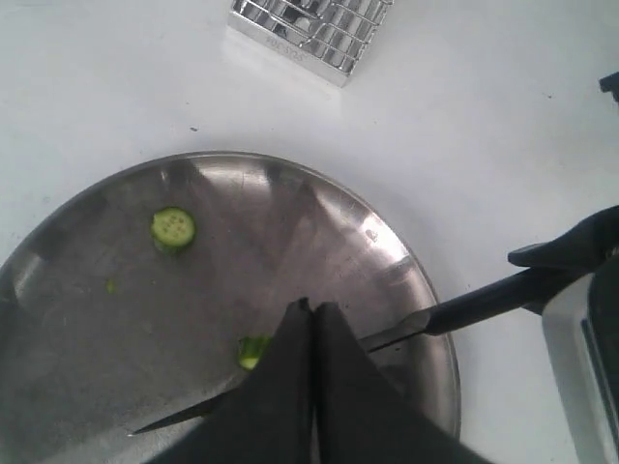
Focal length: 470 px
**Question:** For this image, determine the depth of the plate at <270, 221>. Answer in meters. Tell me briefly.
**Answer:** The plate at <270, 221> sits 0.31 m from the camera.

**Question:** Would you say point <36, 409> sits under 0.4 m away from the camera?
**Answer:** yes

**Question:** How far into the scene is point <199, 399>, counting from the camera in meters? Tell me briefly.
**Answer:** The image puts point <199, 399> at a depth of 0.26 m.

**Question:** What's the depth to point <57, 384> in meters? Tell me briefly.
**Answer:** In camera coordinates, point <57, 384> has a depth of 0.24 m.

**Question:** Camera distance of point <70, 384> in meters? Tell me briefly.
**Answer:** Point <70, 384> is at a depth of 0.24 m.

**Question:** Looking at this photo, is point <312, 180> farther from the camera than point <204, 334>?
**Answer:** yes

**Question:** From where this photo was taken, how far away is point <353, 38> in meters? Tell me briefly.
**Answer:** The distance from the camera to point <353, 38> is 0.38 m.

